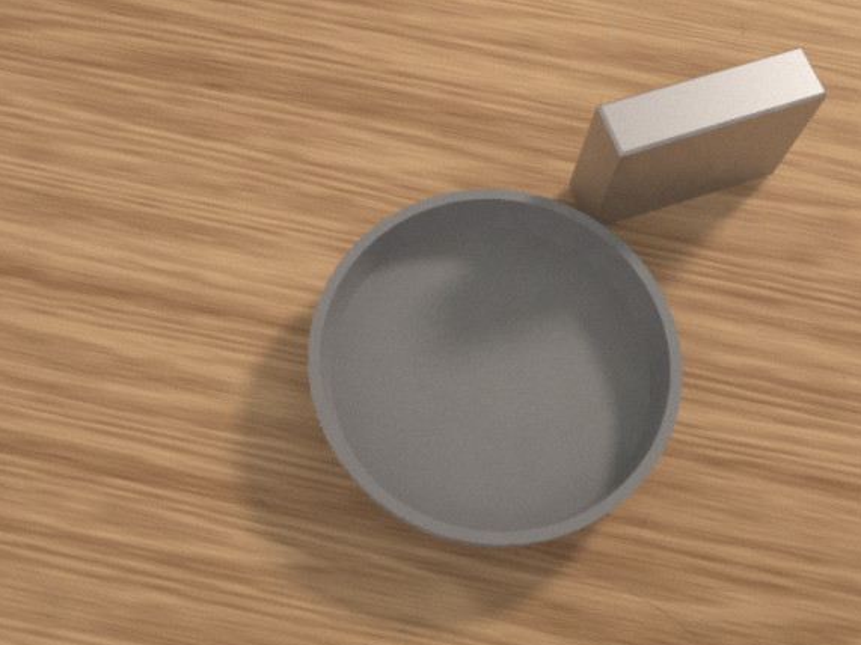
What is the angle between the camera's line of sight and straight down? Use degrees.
21°
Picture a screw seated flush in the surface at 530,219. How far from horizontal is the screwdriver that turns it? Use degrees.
11°
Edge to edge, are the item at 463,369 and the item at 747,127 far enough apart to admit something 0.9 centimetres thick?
nope
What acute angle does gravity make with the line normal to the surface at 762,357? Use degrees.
0°
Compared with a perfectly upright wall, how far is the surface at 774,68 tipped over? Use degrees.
90°
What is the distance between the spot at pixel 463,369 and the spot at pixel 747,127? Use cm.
9.2 centimetres
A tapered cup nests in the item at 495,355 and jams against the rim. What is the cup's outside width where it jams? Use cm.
8.6 centimetres
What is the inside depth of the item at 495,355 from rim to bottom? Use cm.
1.2 centimetres
